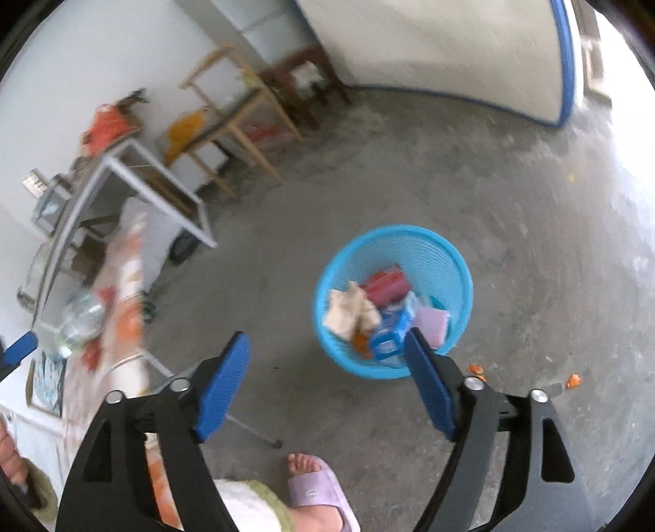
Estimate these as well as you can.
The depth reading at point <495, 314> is 0.437 meters.
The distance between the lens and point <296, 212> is 0.935 meters.
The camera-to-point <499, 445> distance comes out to 0.303 meters.
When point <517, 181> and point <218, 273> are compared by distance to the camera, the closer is point <517, 181>.
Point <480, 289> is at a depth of 0.478 meters.
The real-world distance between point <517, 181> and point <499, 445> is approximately 0.672 meters.
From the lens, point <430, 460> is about 0.358 meters away.
